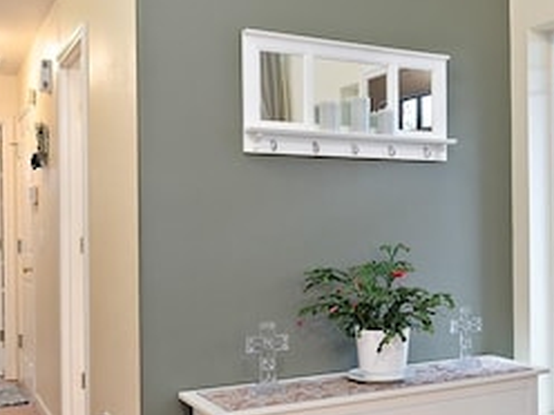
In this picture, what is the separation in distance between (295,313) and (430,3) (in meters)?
1.58

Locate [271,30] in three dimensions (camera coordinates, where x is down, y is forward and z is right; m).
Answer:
(-0.72, 3.40, -0.01)

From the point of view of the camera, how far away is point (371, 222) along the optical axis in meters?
3.55

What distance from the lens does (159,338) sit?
3164 mm

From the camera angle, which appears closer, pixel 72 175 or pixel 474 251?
pixel 474 251

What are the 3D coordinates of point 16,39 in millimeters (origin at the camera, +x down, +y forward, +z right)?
(-1052, 5548, -1594)

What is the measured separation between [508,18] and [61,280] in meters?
2.82

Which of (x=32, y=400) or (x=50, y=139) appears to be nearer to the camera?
(x=50, y=139)

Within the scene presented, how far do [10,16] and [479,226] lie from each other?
2.95 m

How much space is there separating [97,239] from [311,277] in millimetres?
1013

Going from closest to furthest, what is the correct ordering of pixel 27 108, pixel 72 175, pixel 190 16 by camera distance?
pixel 190 16 < pixel 72 175 < pixel 27 108

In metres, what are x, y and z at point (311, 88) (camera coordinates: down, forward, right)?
(-0.50, 3.42, 0.16)

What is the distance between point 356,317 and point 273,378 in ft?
1.34

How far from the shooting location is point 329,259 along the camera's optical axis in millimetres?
3437

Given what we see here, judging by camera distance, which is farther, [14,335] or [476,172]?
[14,335]

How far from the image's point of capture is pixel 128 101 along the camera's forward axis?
3285 millimetres

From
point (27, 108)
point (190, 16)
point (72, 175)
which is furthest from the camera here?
point (27, 108)

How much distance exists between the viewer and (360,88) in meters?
3.53

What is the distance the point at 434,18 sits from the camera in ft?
12.3

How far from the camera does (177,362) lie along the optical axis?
318 centimetres

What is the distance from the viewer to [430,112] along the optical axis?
3678mm

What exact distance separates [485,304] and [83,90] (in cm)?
215

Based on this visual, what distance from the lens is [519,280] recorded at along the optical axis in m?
3.83
